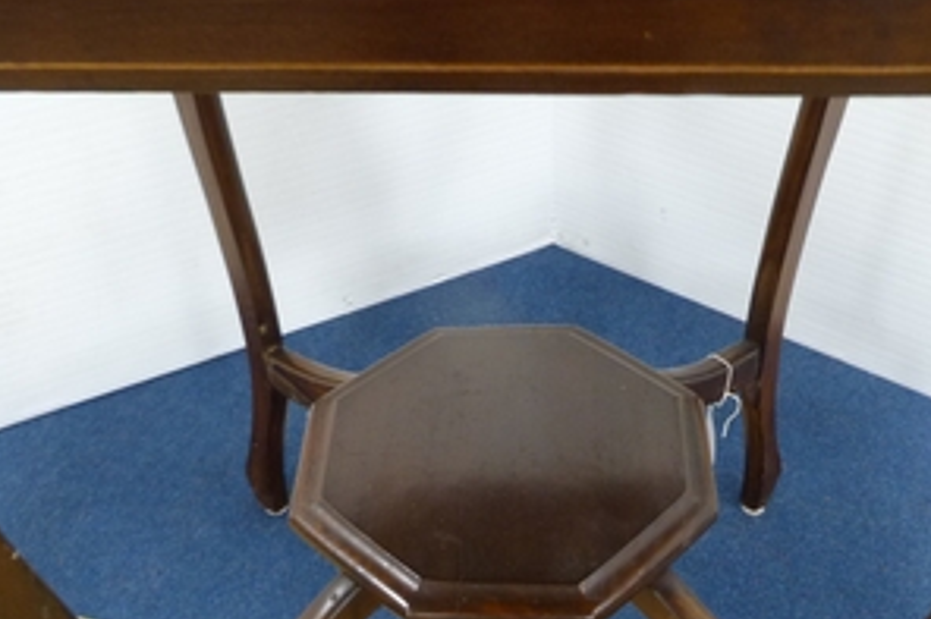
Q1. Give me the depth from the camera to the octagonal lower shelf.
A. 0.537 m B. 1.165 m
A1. B. 1.165 m

